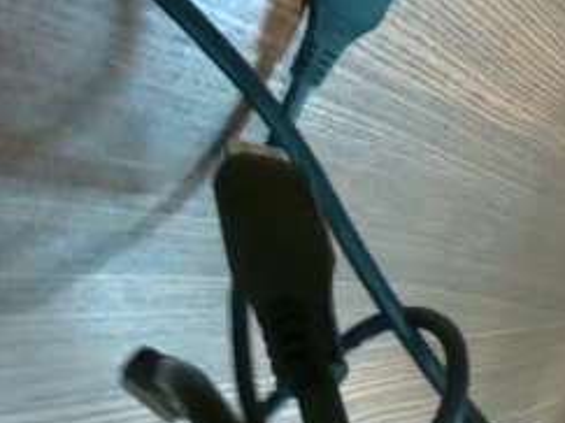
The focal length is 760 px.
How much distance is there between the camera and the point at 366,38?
22.6 centimetres

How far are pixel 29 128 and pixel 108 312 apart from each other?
6.5 centimetres

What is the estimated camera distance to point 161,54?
184mm

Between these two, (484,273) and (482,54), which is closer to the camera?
(482,54)

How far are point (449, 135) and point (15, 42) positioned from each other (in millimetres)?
172

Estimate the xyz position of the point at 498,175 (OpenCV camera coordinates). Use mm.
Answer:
(99, -17, 337)

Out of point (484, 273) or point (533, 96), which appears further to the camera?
point (484, 273)

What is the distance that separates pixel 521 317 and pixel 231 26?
1.185 ft

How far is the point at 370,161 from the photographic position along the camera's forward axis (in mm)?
263

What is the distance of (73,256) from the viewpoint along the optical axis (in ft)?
0.66

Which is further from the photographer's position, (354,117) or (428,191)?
(428,191)

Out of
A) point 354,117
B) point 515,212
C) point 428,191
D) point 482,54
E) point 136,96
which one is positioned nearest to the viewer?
point 136,96

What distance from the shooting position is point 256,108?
0.20 m

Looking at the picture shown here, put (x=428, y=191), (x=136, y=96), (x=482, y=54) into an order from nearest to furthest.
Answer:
1. (x=136, y=96)
2. (x=482, y=54)
3. (x=428, y=191)

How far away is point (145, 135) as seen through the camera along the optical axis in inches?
7.64

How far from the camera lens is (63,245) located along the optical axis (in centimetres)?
19.7

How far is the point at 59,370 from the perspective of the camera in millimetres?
221

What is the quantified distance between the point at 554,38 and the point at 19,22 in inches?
8.50

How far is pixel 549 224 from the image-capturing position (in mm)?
420

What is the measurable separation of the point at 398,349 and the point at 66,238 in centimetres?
22.0

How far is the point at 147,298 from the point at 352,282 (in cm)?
10.5

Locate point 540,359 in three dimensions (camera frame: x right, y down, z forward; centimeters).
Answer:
(21.1, 12.1, 58.8)

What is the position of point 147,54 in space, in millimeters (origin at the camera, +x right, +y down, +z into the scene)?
(-29, -35, 181)
